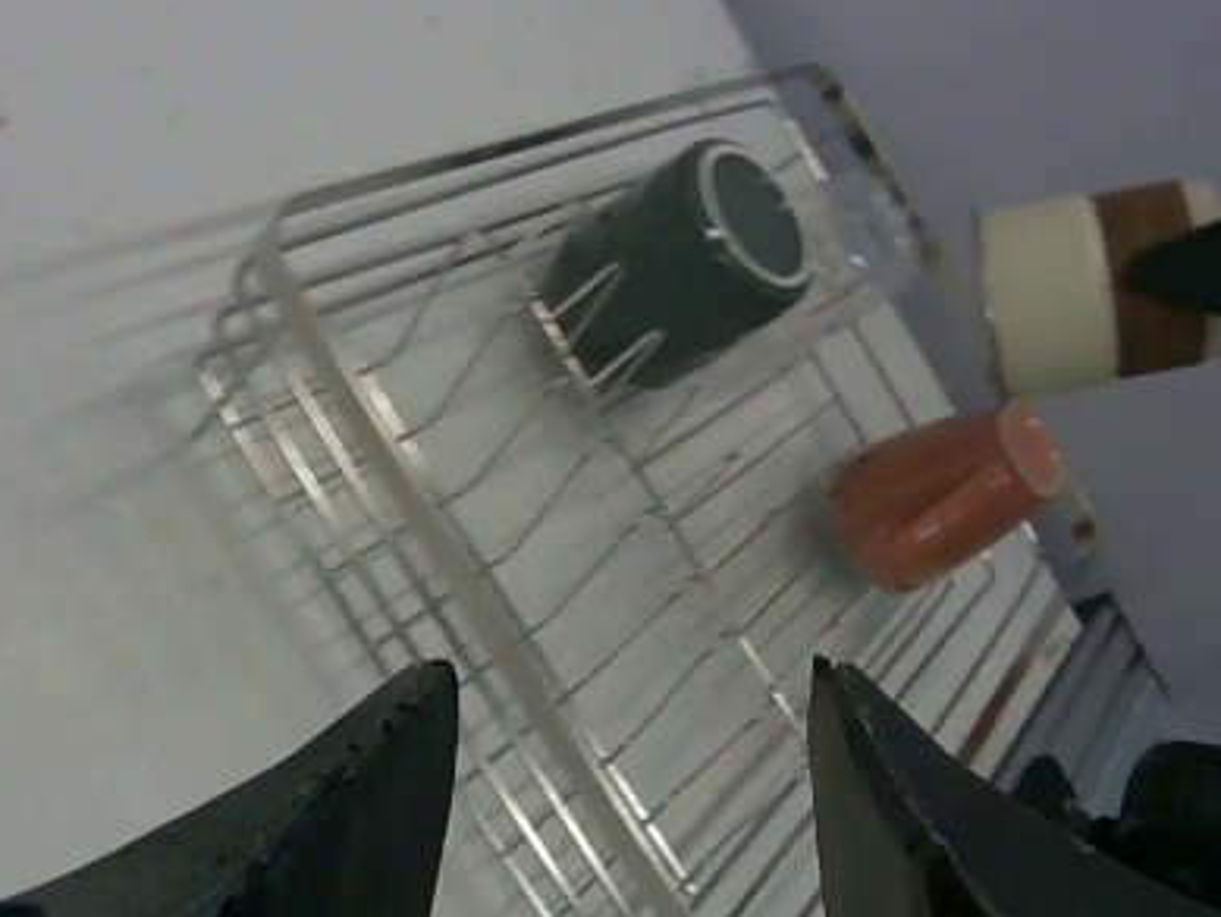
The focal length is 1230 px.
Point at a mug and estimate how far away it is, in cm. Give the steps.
Position in the image: (924, 500)
Edge pixels: (846, 546), (1043, 428)
Apparent size = √((1043 − 846)² + (546 − 428)²) = 230 px
Actual size ≈ 11.6 cm
Depth = focal length × actual size / apparent size = 1230 × 11.6 / 230 = 62.0 cm
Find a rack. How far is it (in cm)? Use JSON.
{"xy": [623, 566], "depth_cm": 57.3}
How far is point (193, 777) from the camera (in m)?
0.40
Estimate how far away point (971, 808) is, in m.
0.10
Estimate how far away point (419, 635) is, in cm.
47.9
